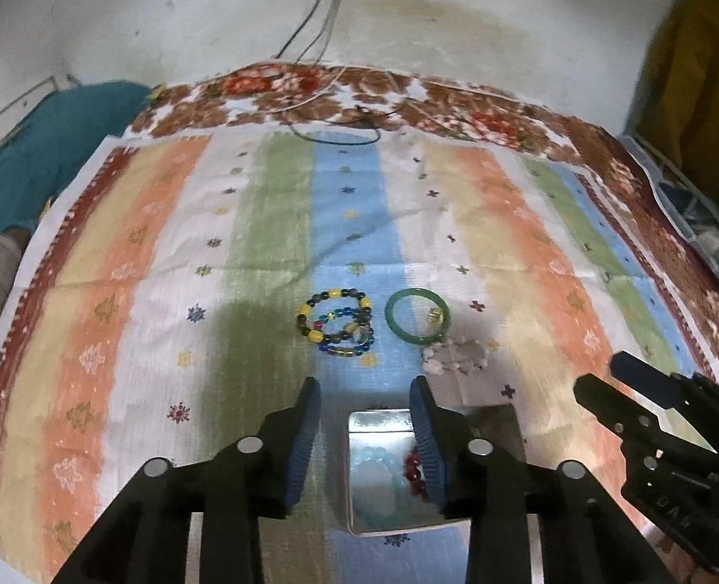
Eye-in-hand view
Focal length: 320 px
How far away does the spot at pixel (x=500, y=287) sit from the point where this was shot? Reply in plain English.
About 15.6 inches.
Work out whether the spot at pixel (x=434, y=114) or the spot at pixel (x=362, y=292) is the more distant one. Reply in plain English.
Looks like the spot at pixel (x=434, y=114).
What's the camera's distance to the spot at pixel (x=533, y=472)? Reply in plain English.
The spot at pixel (x=533, y=472) sits about 2.5 inches away.
